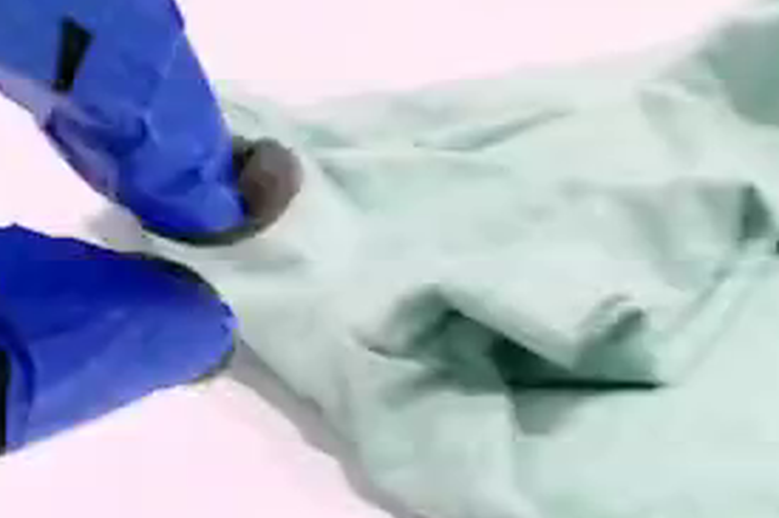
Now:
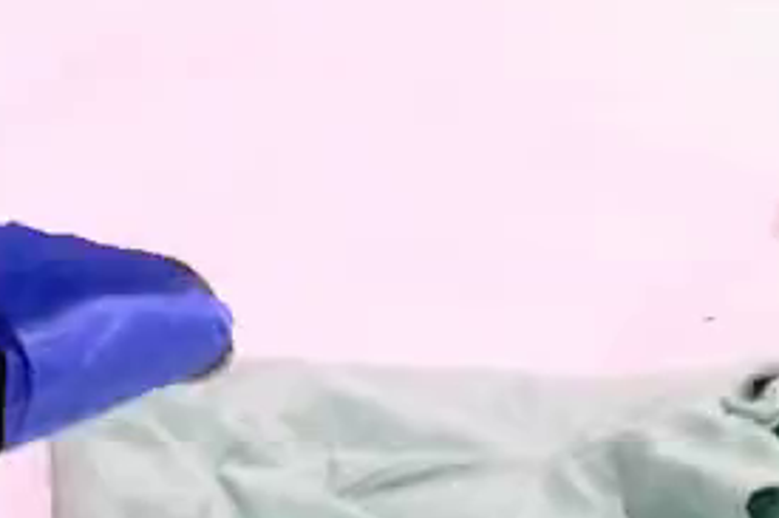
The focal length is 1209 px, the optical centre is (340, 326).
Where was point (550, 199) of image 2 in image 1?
[652, 27]
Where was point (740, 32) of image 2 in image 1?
out of view
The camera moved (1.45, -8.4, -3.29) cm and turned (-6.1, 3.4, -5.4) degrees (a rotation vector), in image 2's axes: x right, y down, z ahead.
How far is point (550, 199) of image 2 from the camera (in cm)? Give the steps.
Same point in image 1: (652, 27)
Lens distortion: too large to triangulate
Depth ≈ 39.2 cm
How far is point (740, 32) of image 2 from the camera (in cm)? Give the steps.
Same point in image 1: out of view, so can't triangulate
Depth ≈ 51.2 cm
